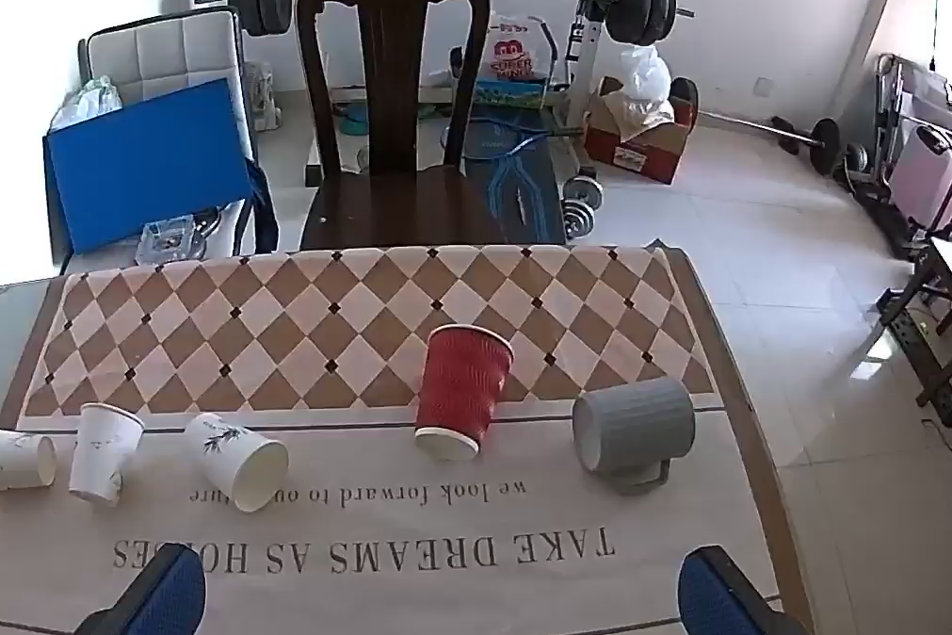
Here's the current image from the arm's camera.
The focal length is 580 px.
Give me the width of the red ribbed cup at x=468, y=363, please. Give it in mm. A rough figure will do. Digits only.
78
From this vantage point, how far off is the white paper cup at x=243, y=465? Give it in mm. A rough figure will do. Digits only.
495
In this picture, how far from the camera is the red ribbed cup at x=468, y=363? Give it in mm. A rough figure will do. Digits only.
565
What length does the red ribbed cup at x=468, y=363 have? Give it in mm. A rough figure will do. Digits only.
133
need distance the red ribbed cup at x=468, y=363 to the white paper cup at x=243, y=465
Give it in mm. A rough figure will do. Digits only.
234
